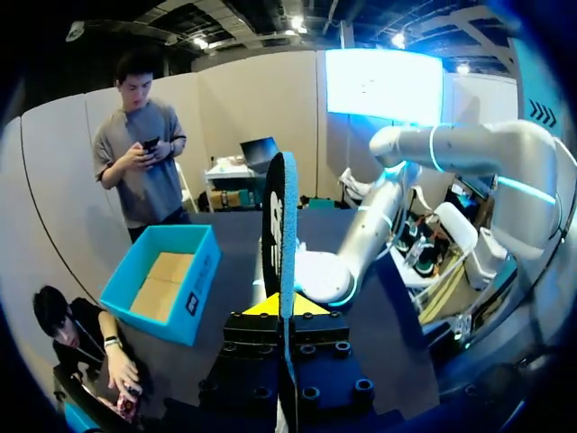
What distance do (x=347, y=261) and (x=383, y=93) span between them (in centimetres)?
147.2

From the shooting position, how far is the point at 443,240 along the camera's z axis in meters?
0.896

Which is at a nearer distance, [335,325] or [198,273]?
[335,325]

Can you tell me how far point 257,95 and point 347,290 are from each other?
7.057 feet

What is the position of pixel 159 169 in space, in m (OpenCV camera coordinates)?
(-0.594, -0.240, 0.719)

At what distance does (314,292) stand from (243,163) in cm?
159.8

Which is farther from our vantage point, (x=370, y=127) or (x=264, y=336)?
(x=370, y=127)

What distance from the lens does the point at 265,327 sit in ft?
0.257

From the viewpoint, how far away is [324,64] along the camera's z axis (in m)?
1.439

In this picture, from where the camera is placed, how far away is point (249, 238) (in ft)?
2.504

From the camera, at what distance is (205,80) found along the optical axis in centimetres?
172.9

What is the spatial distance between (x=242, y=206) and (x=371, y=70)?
1684 mm

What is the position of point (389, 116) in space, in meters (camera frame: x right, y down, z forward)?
(0.848, -0.858, 1.239)

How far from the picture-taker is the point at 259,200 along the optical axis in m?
1.771

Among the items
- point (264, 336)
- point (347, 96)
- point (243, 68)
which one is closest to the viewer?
point (264, 336)

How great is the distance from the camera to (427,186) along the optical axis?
5.952 ft

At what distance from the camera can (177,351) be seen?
1.196ft
